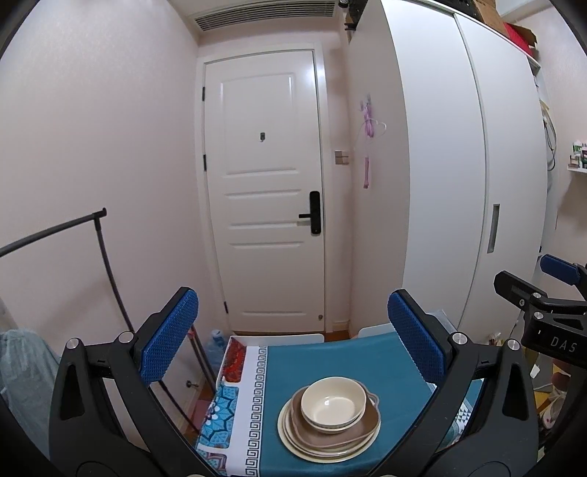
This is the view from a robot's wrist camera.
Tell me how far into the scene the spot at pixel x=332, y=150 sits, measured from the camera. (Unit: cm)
Approx. 123.0 centimeters.
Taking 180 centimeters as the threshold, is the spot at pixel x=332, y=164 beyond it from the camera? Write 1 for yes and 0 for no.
0
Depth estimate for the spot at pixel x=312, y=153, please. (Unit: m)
Approx. 1.240 meters.
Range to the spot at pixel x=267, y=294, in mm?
Approx. 1512 millimeters.
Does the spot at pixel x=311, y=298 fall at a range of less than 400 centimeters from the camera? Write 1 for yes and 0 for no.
1
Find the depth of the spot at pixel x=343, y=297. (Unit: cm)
Approx. 147.7 centimeters.
